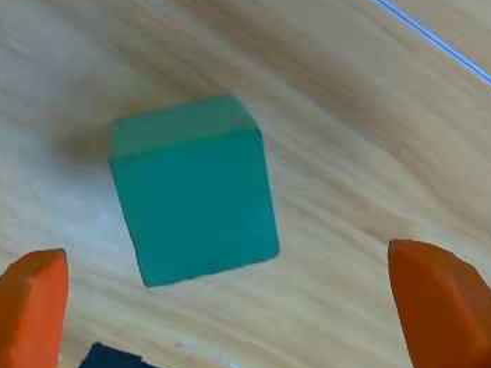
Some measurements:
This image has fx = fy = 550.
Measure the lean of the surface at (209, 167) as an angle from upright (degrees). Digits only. 88
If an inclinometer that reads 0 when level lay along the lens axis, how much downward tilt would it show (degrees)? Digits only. 67
